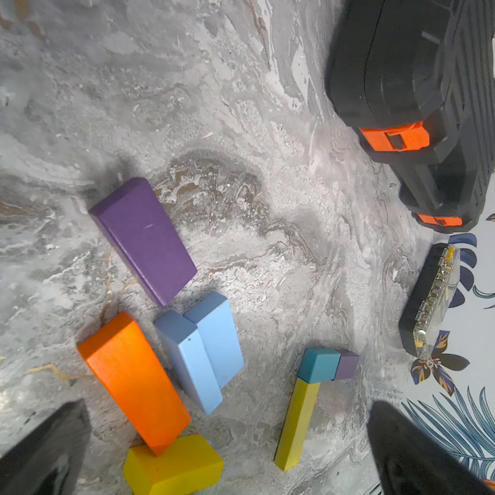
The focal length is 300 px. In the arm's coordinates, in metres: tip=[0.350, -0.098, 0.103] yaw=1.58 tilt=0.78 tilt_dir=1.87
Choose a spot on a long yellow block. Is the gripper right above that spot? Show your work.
Long yellow block: pixel (297, 424)
Where the gripper would land: (120, 327)
Error right in the image ≈ 0.168 m
Error up in the image ≈ -0.166 m
Image right, in the arm's axes = (cos(yaw), sin(yaw)) = (cos(1.58), sin(1.58)) = (-0.009, 1.000)
Image up, in the arm's axes = (-sin(yaw), cos(yaw)) = (-1.000, -0.009)
Move = error right × image right + error up × image up = 0.168 × (-0.009, 1.000) + (-0.166) × (-1.000, -0.009) = (0.164, 0.169) m
Target = tip + move = (0.350, -0.098) + (0.164, 0.169) = (0.514, 0.071) m
Length of the move = √(0.164² + 0.169²) = 0.235 m
Lined up (within 0.02 m)? 0.235 ≥ 0.02, so no
